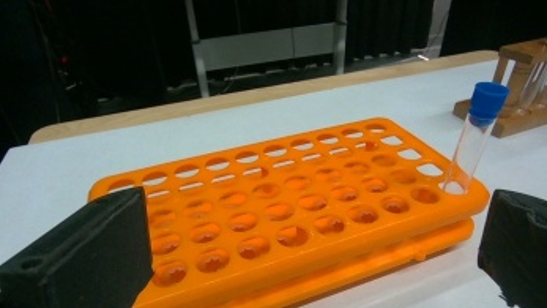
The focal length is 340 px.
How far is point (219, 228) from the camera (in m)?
0.199
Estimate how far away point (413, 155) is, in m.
0.287
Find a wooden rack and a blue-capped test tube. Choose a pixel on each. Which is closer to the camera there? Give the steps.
Wooden rack: pixel (528, 52), depth ≈ 31.8 cm
Blue-capped test tube: pixel (489, 93), depth ≈ 17.4 cm
Comparison: 17.4 < 31.8
Answer: blue-capped test tube
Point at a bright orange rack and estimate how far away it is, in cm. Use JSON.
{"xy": [287, 215], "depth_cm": 21.0}
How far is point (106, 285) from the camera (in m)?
0.071
